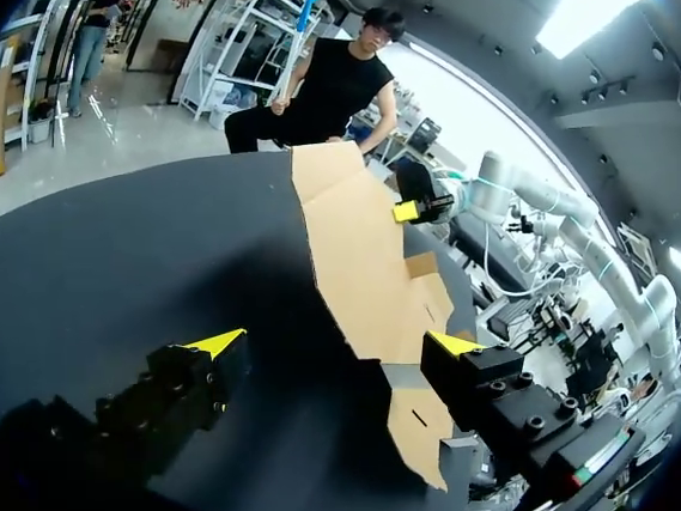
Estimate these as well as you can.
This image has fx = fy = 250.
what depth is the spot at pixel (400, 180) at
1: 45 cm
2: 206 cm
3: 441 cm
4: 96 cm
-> 1
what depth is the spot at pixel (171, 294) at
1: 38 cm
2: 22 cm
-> 2
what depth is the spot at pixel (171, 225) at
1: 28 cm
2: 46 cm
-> 1
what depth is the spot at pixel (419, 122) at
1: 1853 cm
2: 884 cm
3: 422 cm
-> 3
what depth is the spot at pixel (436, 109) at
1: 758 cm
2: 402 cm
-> 2
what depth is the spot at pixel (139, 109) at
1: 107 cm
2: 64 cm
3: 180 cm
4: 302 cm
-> 3
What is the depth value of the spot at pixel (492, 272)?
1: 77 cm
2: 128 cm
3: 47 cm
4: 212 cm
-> 2
